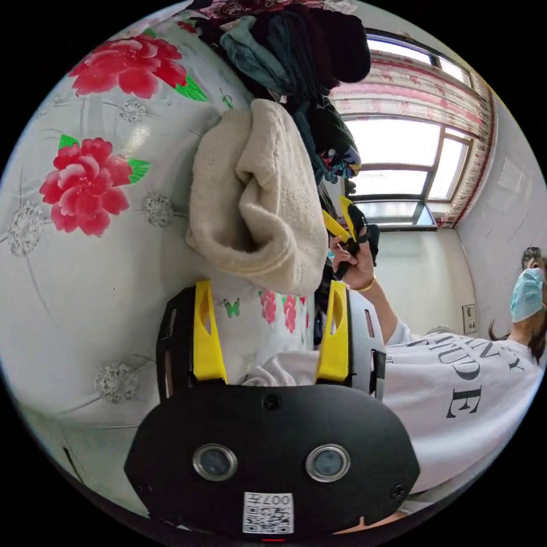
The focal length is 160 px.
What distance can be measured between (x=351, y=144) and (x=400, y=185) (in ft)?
7.475

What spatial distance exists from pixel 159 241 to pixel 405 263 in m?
2.590

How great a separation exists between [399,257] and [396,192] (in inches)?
40.44

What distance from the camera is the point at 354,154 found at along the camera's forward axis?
1.306 feet

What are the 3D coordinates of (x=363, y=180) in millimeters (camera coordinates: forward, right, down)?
(1864, 1264, -1408)

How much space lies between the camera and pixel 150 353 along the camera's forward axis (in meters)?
0.093

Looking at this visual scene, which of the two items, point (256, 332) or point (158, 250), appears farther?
point (256, 332)

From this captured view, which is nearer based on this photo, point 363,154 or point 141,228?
point 141,228

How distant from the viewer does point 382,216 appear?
7.206 feet

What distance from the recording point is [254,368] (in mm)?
231

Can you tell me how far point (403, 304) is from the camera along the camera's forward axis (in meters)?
1.693

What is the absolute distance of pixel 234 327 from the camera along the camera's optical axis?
8.09 inches

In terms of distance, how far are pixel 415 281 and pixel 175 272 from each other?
253.7cm

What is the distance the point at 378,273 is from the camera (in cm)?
195.2

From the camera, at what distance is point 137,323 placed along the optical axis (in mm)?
88

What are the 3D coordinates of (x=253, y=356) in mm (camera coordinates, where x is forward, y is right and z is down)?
(241, -36, 127)

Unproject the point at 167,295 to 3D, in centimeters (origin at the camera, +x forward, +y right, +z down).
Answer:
(11.9, -9.4, 1.5)

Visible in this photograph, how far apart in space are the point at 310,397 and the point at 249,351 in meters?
0.204

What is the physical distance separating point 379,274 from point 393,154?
1.642m

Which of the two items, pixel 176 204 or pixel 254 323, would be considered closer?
pixel 176 204

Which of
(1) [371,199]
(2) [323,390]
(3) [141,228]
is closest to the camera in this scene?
(2) [323,390]

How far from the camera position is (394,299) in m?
1.768

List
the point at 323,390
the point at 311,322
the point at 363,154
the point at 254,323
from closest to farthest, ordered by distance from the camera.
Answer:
the point at 323,390
the point at 254,323
the point at 311,322
the point at 363,154
